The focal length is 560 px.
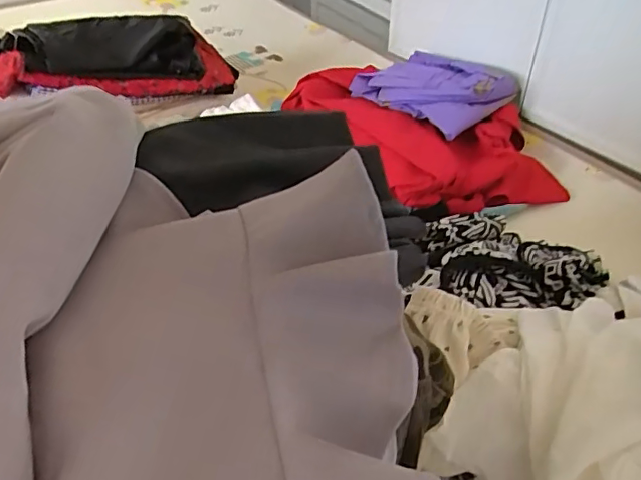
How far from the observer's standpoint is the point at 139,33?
3.689ft

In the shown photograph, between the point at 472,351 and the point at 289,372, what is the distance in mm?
286

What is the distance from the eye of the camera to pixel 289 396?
0.764ft

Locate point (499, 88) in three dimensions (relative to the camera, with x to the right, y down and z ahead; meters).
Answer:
(0.315, -0.266, 0.981)

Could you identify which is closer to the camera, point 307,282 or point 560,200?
point 307,282

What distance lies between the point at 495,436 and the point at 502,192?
0.557m

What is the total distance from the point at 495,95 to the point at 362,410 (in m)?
0.870

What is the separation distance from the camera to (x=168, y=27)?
1107 mm

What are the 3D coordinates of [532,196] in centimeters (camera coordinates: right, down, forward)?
(35.1, -7.2, 92.3)

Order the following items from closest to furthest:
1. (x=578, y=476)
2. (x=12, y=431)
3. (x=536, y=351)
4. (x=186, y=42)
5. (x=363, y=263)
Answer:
1. (x=12, y=431)
2. (x=363, y=263)
3. (x=578, y=476)
4. (x=536, y=351)
5. (x=186, y=42)

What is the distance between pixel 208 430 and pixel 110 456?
39 mm

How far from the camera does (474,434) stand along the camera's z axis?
1.401 feet

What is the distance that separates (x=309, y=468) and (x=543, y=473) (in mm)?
226

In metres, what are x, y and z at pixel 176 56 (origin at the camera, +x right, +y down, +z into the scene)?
(-0.278, -0.354, 1.078)

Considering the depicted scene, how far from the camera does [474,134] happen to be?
95.7 cm

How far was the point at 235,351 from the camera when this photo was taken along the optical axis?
24.4 cm

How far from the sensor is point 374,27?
1820 mm

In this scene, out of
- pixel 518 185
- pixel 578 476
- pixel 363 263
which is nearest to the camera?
pixel 363 263

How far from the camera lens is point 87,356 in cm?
24.3

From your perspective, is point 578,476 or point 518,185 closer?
point 578,476

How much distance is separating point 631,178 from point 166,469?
35.73 inches

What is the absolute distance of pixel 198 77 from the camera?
1.130 metres

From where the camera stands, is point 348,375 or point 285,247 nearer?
point 348,375
